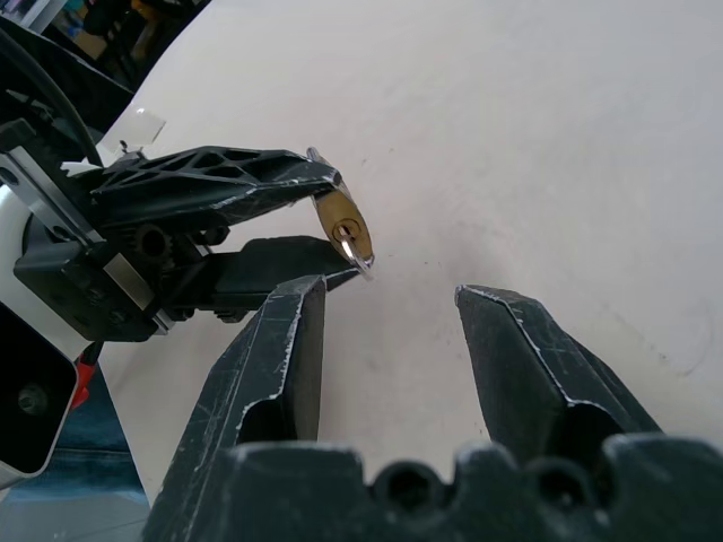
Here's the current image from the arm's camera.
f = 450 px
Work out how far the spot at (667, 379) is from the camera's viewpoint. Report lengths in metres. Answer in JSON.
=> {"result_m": 0.142}
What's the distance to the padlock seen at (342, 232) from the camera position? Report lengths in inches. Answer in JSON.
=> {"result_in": 4.9}
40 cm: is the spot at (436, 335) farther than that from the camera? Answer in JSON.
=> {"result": false}
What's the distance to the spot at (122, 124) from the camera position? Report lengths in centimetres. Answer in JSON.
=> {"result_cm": 52.1}
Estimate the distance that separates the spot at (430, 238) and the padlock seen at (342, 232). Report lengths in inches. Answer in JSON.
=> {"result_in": 3.9}
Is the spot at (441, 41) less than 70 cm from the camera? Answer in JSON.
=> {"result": true}
